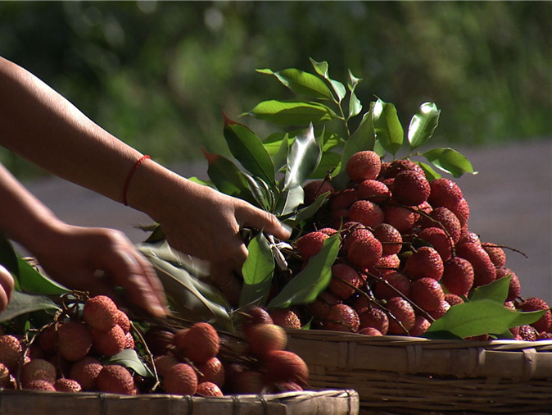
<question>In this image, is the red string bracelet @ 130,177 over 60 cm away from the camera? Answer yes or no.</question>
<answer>Yes</answer>
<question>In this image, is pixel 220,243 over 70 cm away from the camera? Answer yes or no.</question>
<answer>Yes</answer>
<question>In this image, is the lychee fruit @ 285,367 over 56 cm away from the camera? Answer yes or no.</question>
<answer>Yes</answer>
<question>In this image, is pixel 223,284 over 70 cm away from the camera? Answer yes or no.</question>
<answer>Yes</answer>
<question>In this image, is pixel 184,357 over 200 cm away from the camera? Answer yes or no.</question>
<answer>No</answer>
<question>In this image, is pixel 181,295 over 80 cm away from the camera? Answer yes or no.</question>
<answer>Yes</answer>
